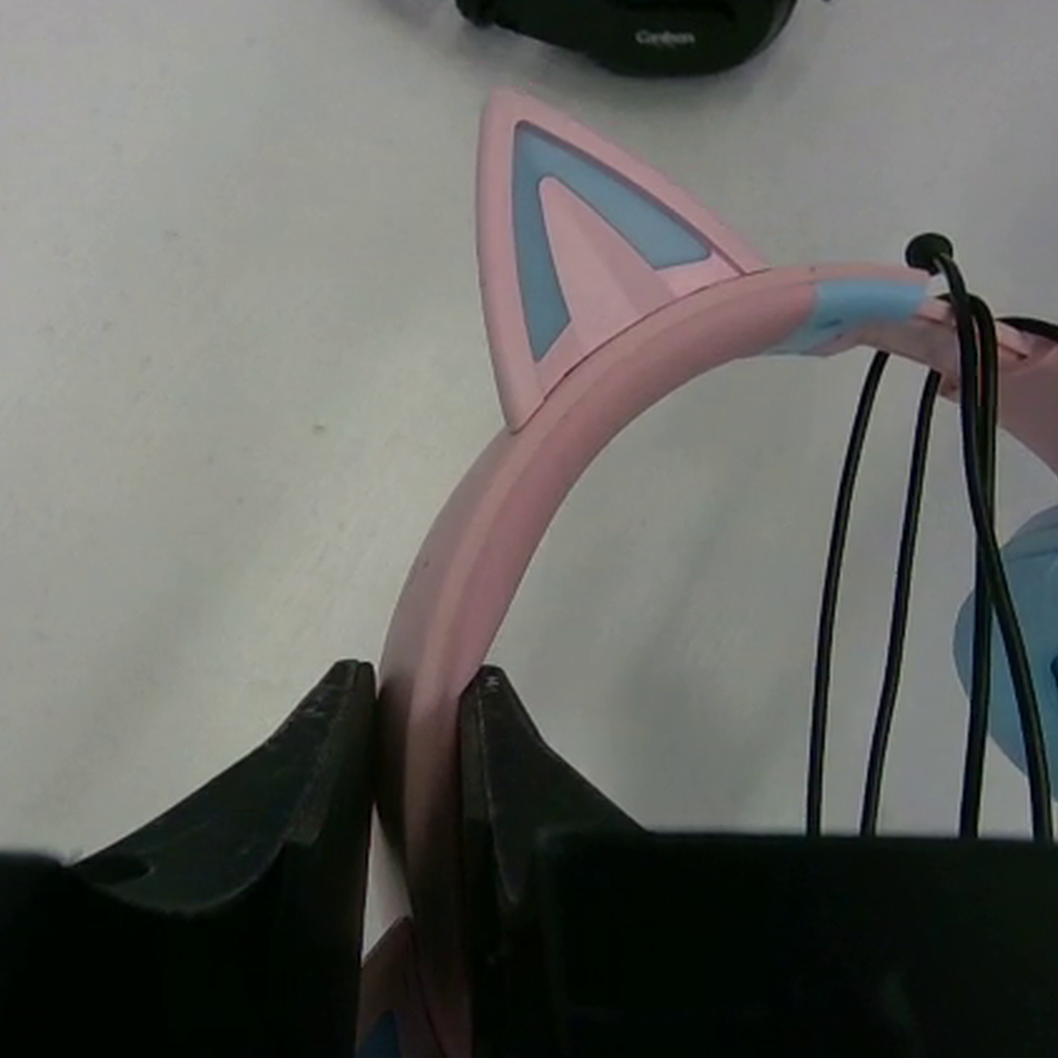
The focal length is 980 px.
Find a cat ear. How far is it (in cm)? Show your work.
Pixel: (590, 241)
Edges: (484, 112), (625, 328)
Size in pixels = √((625 − 484)² + (328 − 112)²) = 258 px
Real size ≈ 4.0 cm
Depth = focal length × real size ÷ size in pixels = 980 × 4.0 ÷ 258 = 15.2 cm
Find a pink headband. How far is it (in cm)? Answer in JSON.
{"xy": [602, 329], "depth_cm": 14.6}
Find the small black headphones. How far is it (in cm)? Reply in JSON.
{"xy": [635, 16], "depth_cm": 35.6}
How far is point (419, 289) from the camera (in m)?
0.371
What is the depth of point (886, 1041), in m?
0.030
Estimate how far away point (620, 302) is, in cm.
14.8
